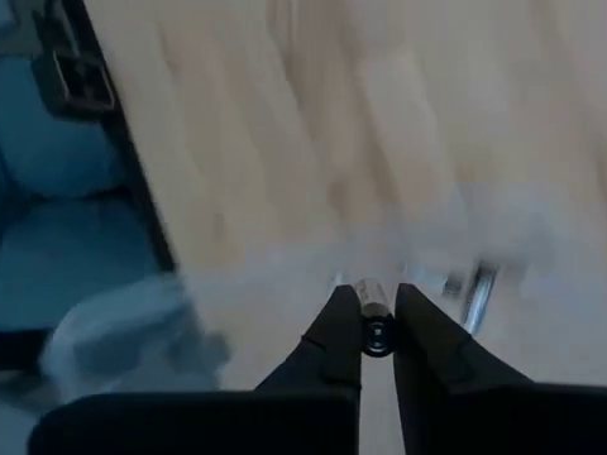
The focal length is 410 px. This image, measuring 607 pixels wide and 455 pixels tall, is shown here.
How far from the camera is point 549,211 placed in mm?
265

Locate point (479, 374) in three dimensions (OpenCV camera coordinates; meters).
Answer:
(0.026, 0.022, 0.059)

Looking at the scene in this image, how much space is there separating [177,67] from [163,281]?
0.591 feet

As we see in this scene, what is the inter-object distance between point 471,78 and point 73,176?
358 millimetres

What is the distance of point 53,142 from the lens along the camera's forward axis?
15.71 inches

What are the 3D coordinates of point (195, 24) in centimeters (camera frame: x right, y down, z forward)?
(-8.5, -16.0, 33.0)

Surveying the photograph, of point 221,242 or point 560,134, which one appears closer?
point 560,134

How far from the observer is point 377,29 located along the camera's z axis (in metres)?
0.287

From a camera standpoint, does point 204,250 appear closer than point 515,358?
No

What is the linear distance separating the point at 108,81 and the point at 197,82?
8.2 cm

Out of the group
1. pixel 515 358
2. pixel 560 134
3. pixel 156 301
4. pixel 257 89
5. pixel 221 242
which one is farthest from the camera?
pixel 156 301

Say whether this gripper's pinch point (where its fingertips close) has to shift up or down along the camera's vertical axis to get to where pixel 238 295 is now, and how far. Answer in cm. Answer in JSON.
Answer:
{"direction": "down", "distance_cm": 3.7}

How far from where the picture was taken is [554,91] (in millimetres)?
257

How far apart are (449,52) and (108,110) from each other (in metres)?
0.271

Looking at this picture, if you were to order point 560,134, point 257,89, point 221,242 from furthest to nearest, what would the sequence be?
point 221,242, point 257,89, point 560,134

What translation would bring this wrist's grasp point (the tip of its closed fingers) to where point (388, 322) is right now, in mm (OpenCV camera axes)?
(3, 3, -12)

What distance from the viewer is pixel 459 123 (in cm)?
27.7

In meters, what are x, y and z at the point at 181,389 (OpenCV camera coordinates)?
(-0.110, 0.147, 0.376)

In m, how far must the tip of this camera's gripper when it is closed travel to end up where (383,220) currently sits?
0.199

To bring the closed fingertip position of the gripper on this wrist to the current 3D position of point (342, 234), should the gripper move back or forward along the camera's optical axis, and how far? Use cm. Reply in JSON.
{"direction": "forward", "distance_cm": 20.4}

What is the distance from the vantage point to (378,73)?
0.954 feet

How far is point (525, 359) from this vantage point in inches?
11.04

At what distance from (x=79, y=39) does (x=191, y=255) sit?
0.203 m

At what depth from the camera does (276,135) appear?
32.0 cm

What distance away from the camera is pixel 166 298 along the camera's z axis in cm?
36.9

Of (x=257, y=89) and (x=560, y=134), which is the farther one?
(x=257, y=89)

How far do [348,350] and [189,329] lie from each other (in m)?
0.322
